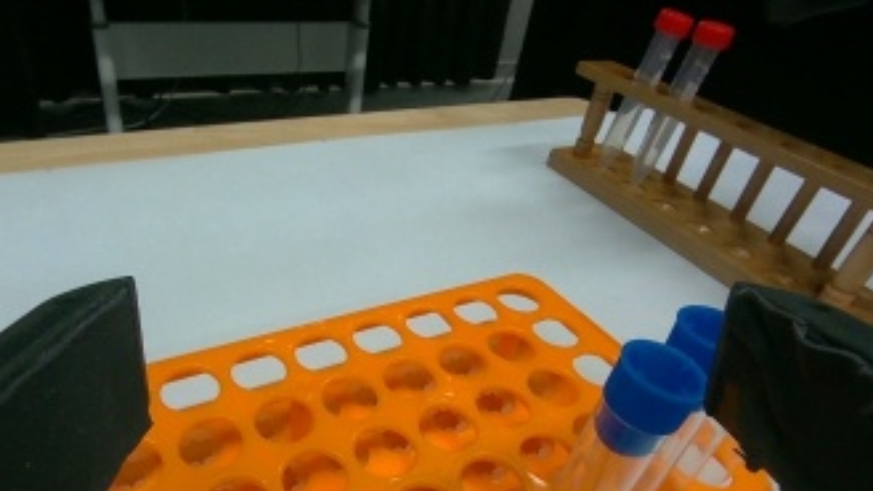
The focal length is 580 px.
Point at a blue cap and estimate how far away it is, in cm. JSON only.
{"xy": [654, 383], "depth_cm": 10.8}
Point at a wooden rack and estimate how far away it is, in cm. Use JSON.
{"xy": [741, 253], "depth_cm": 37.0}
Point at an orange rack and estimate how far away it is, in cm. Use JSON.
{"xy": [340, 463], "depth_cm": 16.5}
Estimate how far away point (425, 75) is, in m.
2.613
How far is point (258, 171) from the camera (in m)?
0.412
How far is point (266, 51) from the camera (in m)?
1.773
